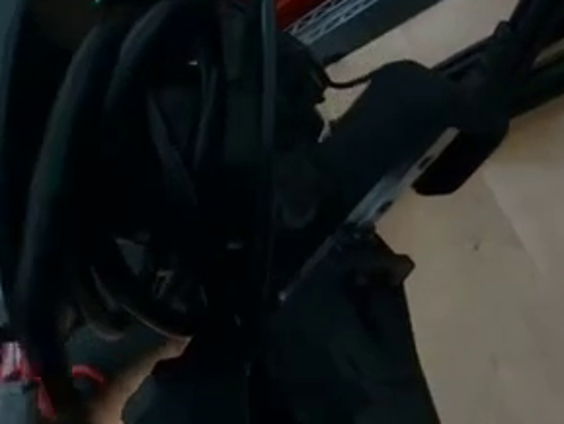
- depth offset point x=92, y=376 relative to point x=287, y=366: 16 inches.
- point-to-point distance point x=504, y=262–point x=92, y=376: 12 inches.
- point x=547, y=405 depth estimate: 13 inches.
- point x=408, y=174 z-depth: 9 inches.
